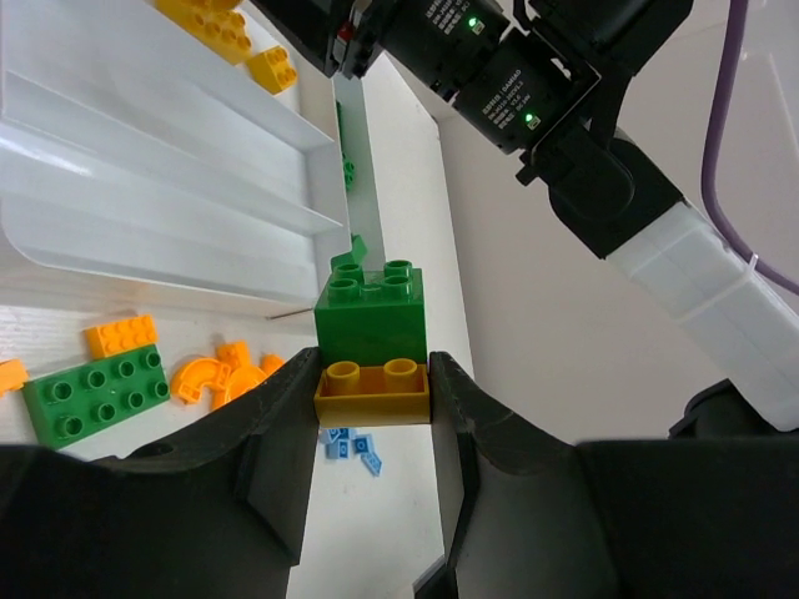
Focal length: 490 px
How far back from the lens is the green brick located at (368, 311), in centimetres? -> Approx. 14.1 centimetres
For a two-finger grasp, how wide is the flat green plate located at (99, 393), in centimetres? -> Approx. 3.1 centimetres
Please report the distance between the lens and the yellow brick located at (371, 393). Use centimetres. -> Approx. 13.7 centimetres
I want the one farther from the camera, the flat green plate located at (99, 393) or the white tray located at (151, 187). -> The white tray
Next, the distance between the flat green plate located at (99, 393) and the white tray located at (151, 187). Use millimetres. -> Approx. 125 millimetres
